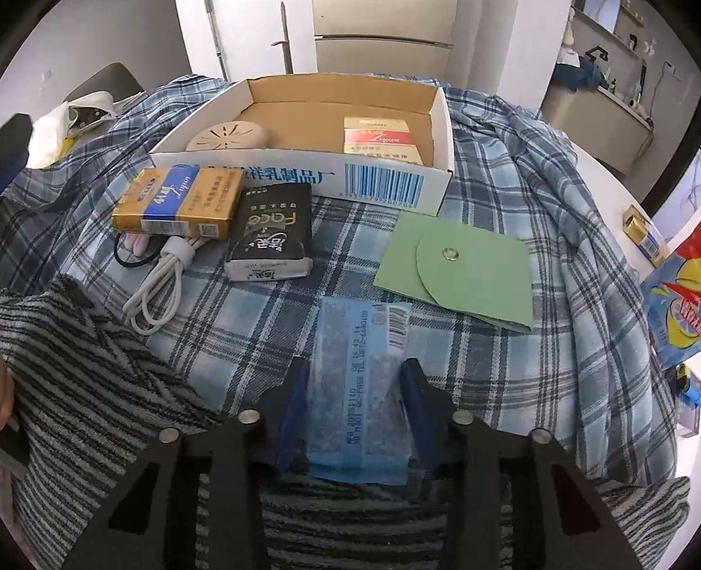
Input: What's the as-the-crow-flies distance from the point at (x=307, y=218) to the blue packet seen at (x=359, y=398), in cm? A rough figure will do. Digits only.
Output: 10
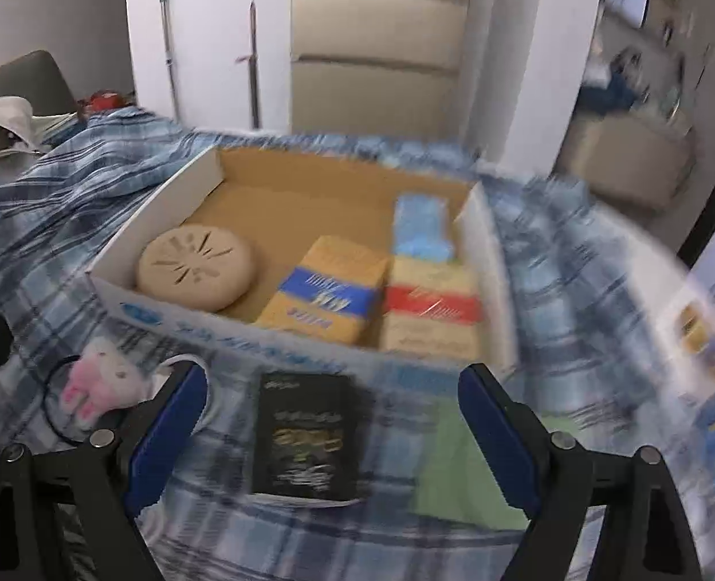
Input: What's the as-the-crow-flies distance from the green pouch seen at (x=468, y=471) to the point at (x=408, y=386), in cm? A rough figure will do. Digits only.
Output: 6
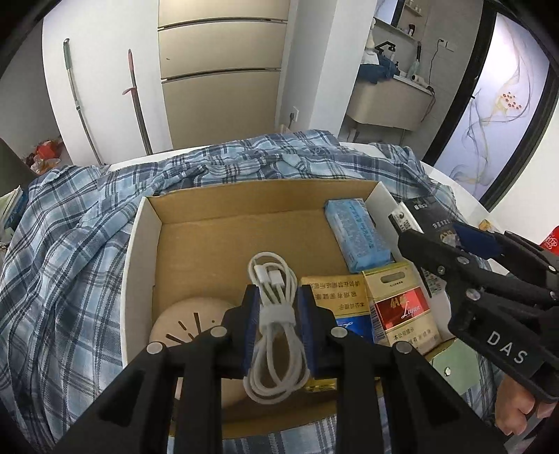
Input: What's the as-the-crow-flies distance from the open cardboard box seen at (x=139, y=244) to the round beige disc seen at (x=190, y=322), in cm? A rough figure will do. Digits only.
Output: 7
